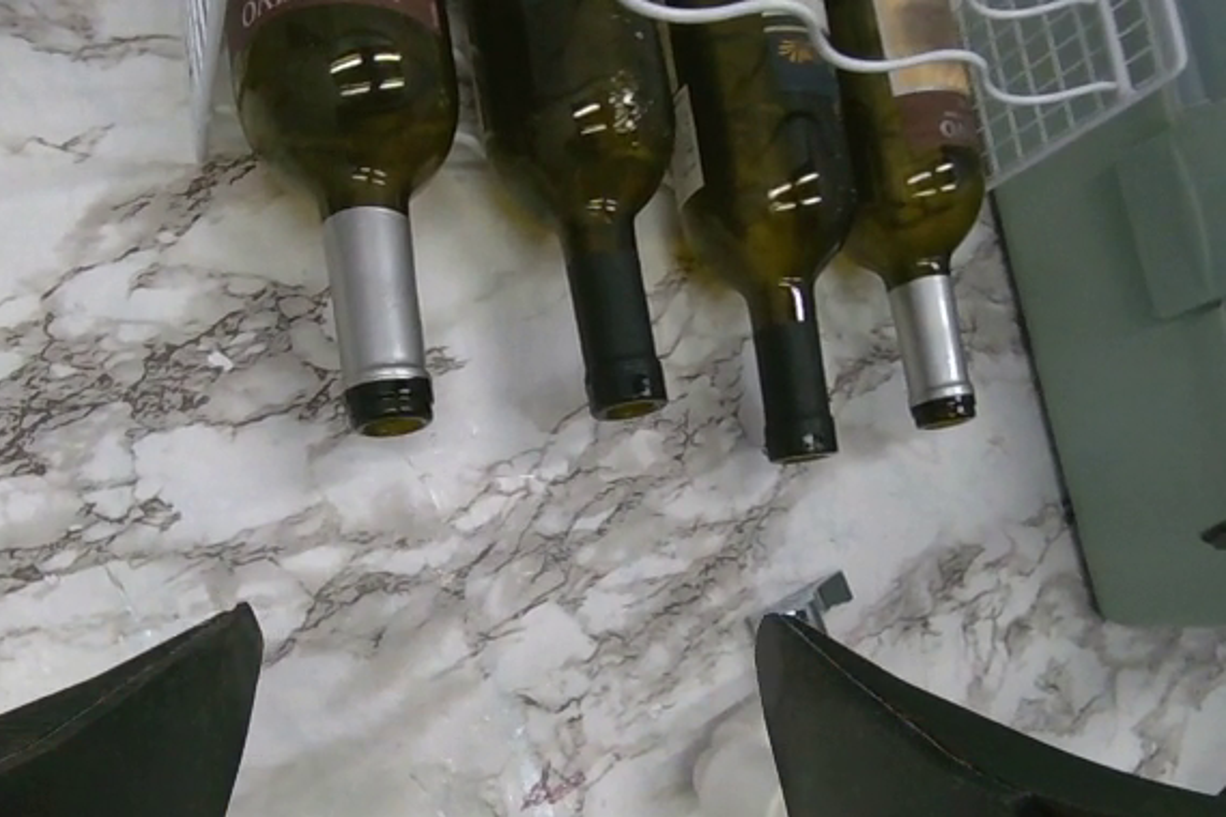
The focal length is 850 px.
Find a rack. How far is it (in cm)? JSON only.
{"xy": [1061, 65], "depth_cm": 38.3}
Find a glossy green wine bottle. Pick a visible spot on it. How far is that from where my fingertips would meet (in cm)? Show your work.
Where the fingertips would meet: at (506, 633), depth ≈ 14.9 cm
Glossy green wine bottle: at (764, 177), depth ≈ 34.1 cm
Ahead = object depth − fingertip depth = 34.1 − 14.9 = 19.2 cm
Right of the fingertips ≈ 9.6 cm
Down from the fingertips ≈ -16.1 cm
Straight-line distance = √(ahead² + right² + down²) = √(19.2² + 9.6² + (-16.1)²) = 26.8 cm
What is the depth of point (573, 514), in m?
0.349
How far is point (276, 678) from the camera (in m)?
0.286
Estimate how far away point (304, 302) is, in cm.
31.3
